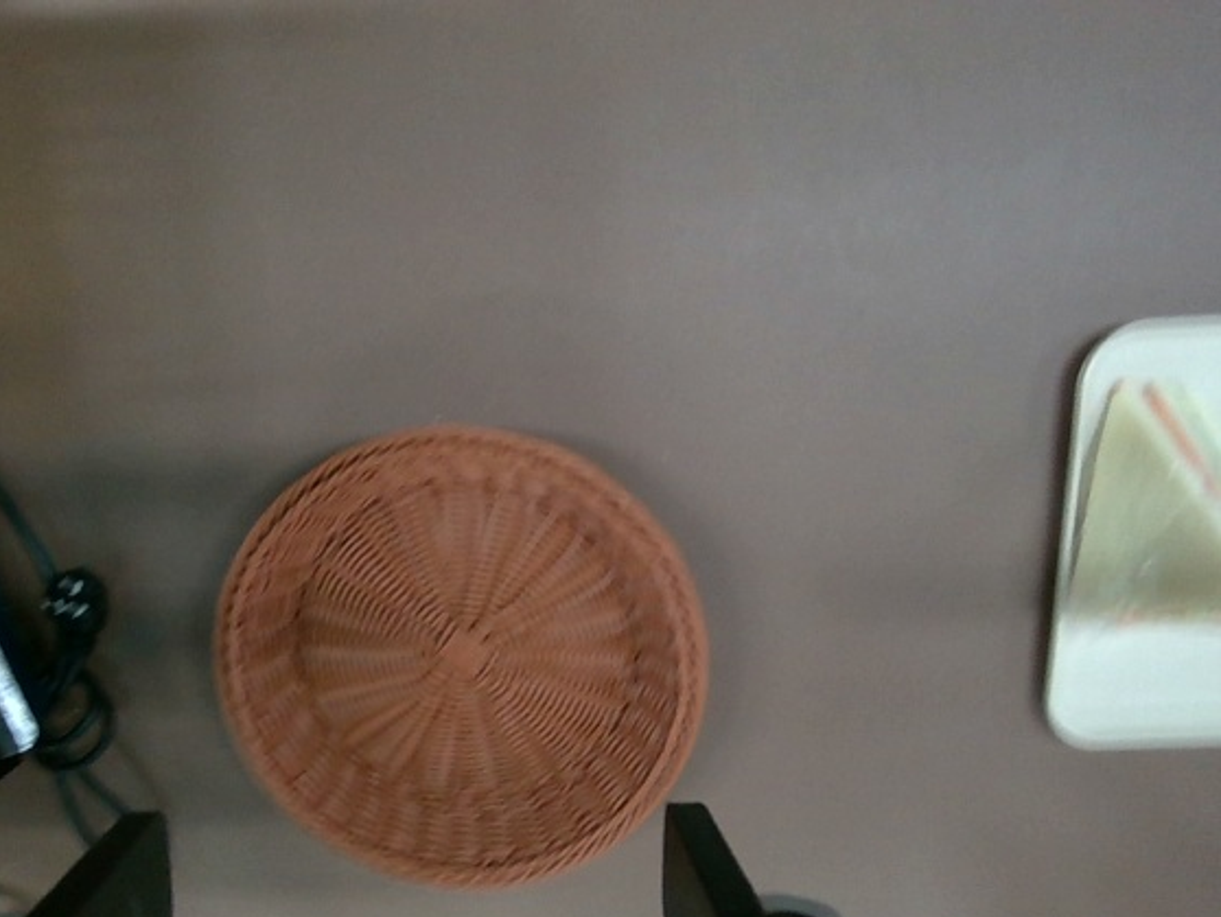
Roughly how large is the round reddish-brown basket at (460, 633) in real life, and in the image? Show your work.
Real size ≈ 28.8 cm
Edge pixels: (217, 656), (705, 656)
Size in pixels = 705 - 217 = 488 px
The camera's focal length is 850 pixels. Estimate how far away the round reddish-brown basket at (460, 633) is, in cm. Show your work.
Depth = focal length · real size / size in pixels = 850 · 28.8 / 488 = 50.2 cm
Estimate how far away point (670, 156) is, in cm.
47.6
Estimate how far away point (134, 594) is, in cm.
55.5
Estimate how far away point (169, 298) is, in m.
0.507
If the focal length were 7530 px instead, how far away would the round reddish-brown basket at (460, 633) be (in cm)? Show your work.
Depth = focal length · real size / size in pixels = 7530 · 28.8 / 488 = 444.4 cm
